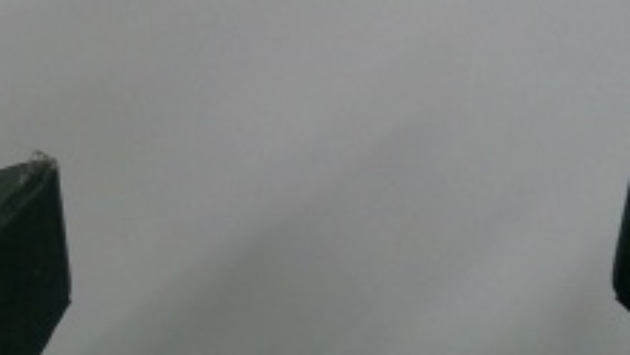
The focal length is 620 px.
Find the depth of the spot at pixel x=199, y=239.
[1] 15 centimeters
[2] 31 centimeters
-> 1
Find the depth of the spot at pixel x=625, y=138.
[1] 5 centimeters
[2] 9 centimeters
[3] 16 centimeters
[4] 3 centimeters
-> 3
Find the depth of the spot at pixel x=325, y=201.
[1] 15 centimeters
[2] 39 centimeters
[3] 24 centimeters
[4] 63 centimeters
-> 1
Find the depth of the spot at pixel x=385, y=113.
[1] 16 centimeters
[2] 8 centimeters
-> 1
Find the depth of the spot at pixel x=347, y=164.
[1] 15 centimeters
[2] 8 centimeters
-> 1
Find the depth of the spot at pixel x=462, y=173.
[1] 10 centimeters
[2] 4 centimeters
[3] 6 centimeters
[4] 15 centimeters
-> 4
